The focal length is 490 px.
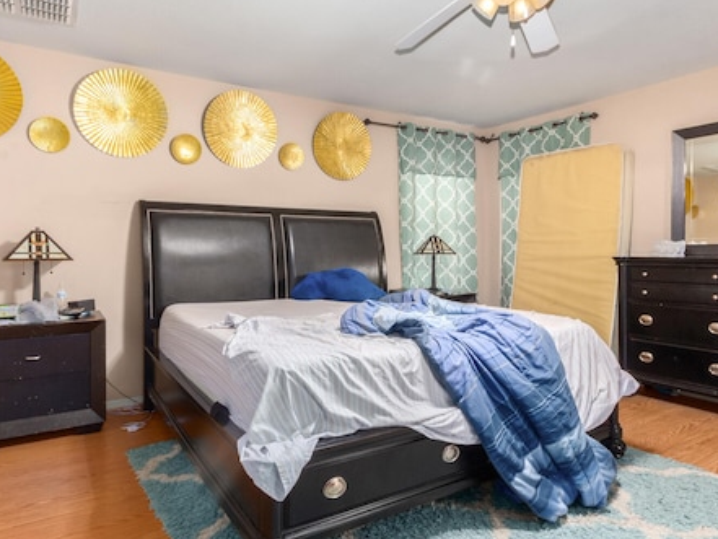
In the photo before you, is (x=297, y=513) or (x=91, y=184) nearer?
(x=297, y=513)

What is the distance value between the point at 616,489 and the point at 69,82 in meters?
4.01

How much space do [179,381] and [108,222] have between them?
1570mm

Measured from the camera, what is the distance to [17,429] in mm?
2720

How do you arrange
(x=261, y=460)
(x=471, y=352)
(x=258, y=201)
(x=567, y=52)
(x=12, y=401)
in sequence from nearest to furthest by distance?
(x=261, y=460) < (x=471, y=352) < (x=12, y=401) < (x=567, y=52) < (x=258, y=201)

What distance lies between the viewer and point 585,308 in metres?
4.34

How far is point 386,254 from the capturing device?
4.71 metres

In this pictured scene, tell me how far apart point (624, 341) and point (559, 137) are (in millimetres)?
1987

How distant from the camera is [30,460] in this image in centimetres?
258

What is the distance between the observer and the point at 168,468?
2.48 meters

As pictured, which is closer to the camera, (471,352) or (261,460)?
(261,460)

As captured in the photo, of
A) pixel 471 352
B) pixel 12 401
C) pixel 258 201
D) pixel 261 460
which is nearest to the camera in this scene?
pixel 261 460

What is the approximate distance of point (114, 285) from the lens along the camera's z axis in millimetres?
3448

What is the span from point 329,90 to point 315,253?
138 centimetres

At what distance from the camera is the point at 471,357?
198 cm

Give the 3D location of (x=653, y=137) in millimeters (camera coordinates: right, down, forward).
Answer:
(2415, -1086, 4035)

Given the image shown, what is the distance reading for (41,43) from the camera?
3.06 m

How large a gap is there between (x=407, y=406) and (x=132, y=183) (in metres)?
2.74

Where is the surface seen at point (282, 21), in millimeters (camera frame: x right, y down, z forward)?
(-452, -1455, 2816)

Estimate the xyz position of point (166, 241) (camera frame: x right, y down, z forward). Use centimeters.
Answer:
(-138, -20, 343)

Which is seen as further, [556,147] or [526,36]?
[556,147]

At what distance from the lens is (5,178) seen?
121 inches

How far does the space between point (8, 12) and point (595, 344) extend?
142 inches
